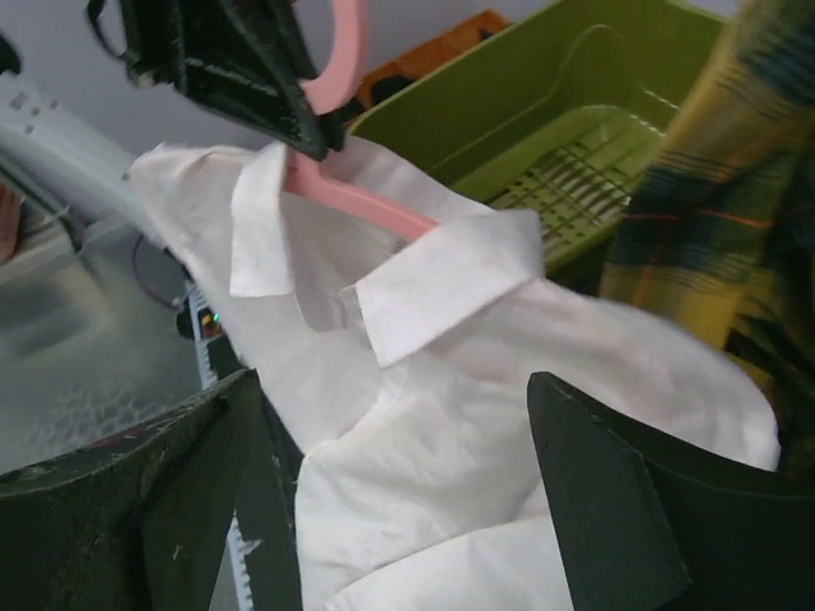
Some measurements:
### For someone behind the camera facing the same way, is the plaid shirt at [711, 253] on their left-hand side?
no

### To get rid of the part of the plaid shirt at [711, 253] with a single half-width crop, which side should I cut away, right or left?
right

